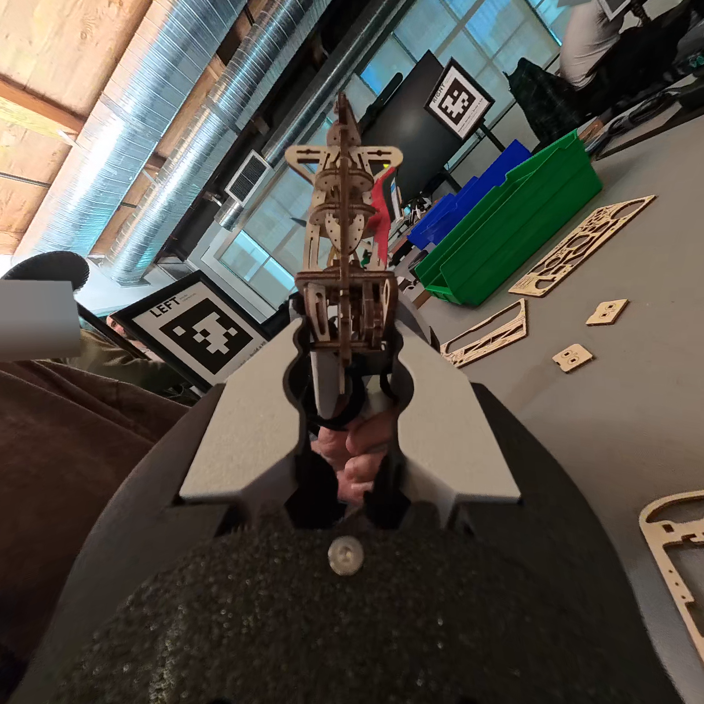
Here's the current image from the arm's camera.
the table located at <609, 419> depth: 21 cm
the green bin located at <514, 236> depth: 49 cm
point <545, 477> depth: 7 cm
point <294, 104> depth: 432 cm
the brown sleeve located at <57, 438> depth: 24 cm
